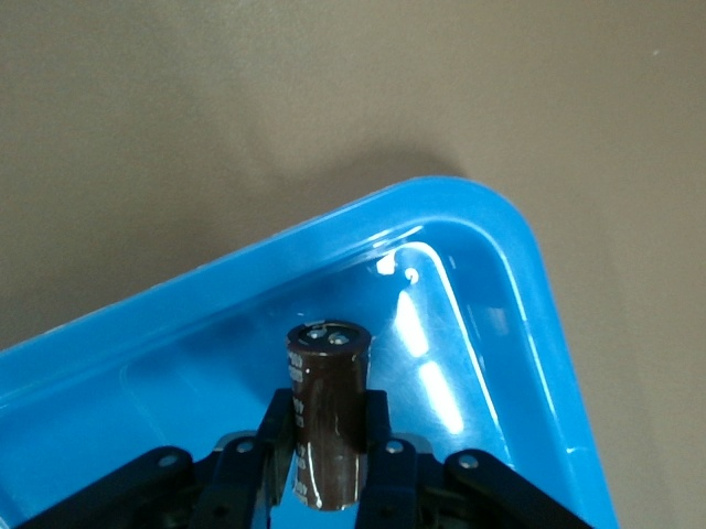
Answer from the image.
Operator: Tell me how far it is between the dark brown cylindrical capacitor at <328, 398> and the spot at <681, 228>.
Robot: 15.9 centimeters.
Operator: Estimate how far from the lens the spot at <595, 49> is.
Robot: 15.4 centimeters.
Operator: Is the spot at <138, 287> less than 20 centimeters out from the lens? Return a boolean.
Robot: True
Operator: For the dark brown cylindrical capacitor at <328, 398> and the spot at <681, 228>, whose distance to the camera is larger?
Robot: The spot at <681, 228>.
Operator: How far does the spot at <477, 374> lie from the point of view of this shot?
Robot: 17.6 centimeters.
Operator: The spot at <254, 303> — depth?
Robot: 15.8 centimeters.
